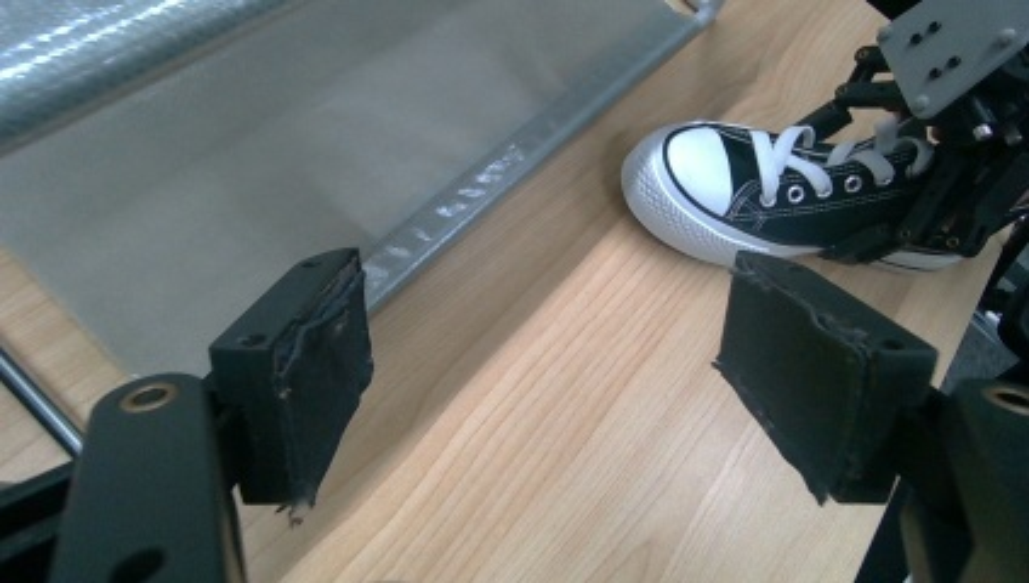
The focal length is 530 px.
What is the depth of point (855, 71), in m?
0.324
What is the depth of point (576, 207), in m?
0.320
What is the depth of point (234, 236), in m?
0.262
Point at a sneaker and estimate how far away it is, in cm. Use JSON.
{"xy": [734, 188], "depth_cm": 29.4}
